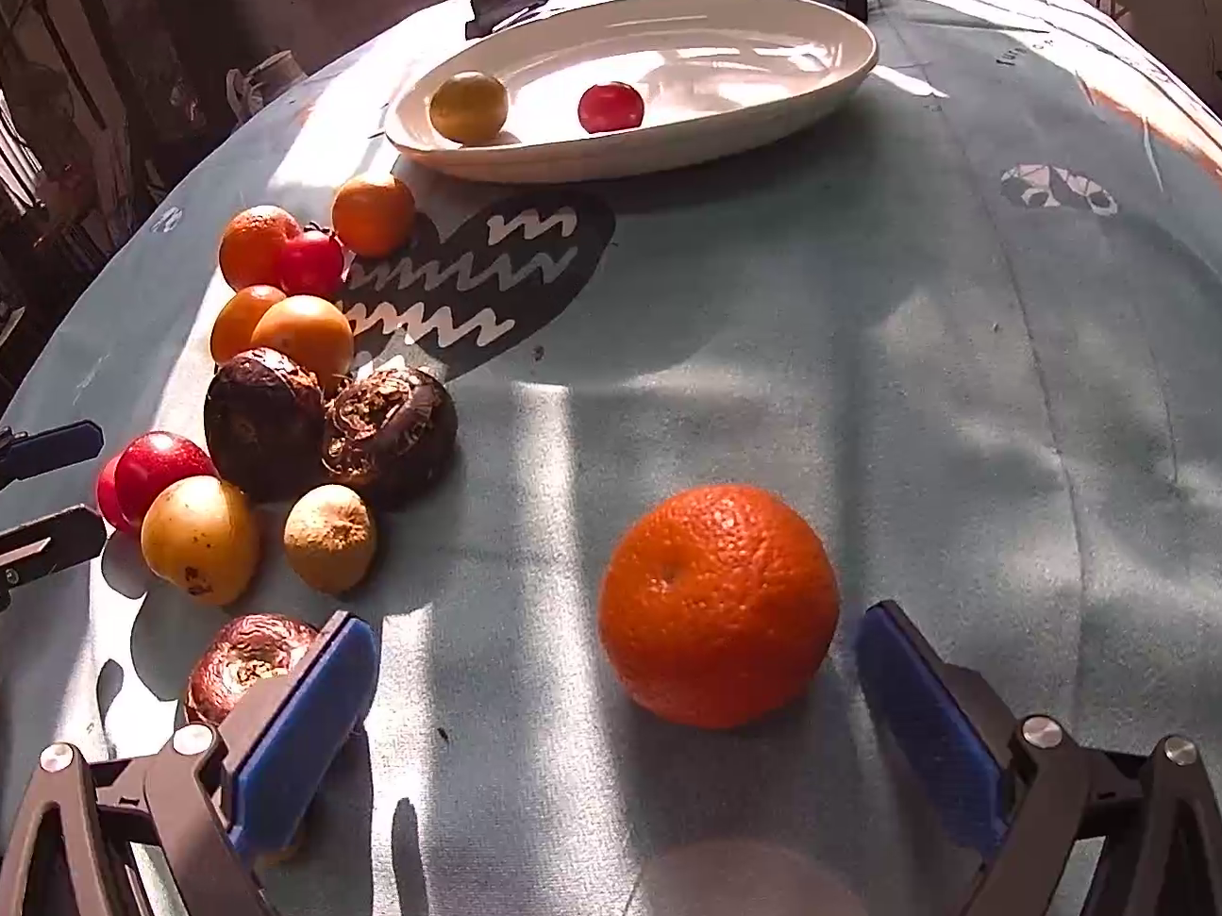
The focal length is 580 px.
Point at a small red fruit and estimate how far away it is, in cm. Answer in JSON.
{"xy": [309, 266], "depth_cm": 21.6}
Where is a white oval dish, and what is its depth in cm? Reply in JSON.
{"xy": [728, 70], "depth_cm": 26.9}
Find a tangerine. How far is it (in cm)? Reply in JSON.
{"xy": [718, 593], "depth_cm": 8.9}
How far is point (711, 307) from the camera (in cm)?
17.1
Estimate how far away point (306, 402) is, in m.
0.15
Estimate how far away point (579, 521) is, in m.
0.14
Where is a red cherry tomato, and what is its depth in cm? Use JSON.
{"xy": [608, 108], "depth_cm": 21.4}
